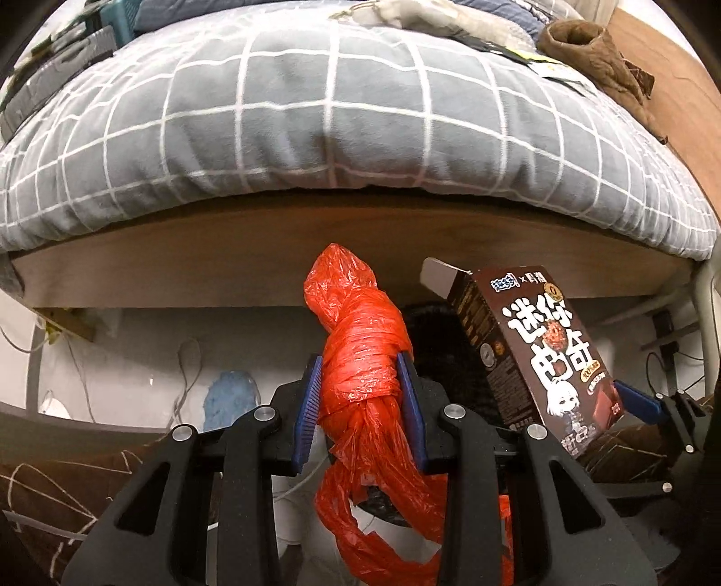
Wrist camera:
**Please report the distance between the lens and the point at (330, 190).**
0.175 m

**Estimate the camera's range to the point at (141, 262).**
0.209 m

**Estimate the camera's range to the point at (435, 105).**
0.113 m

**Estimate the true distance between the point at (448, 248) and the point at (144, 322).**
0.704 m

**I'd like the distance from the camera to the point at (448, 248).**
0.230 m

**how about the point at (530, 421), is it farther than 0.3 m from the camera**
No

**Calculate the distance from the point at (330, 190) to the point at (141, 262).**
0.200 m

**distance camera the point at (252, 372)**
0.527 m

